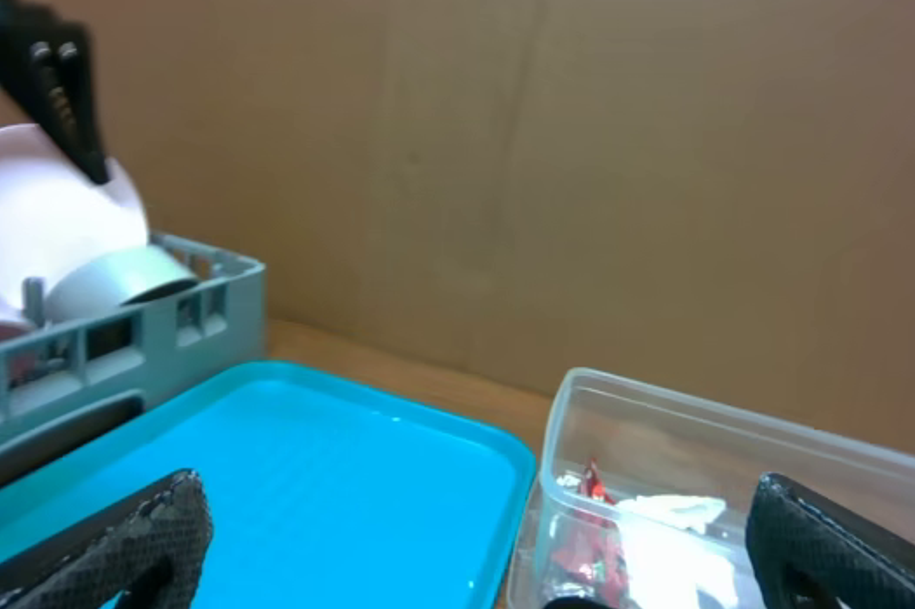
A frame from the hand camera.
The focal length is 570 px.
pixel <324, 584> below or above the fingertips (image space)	below
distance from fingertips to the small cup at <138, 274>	0.44 meters
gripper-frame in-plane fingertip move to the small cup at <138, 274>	left 0.27 meters, then down 0.10 meters
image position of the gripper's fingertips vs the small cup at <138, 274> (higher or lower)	lower
